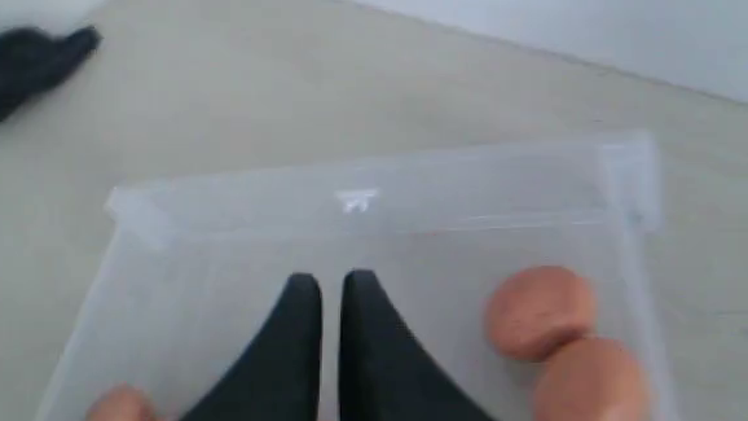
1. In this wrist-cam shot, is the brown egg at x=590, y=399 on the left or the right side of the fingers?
Right.
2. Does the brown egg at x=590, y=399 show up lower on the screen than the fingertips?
Yes.
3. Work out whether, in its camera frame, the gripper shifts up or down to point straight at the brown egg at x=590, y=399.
Down.
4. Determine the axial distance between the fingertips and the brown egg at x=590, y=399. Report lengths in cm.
11.4 cm.
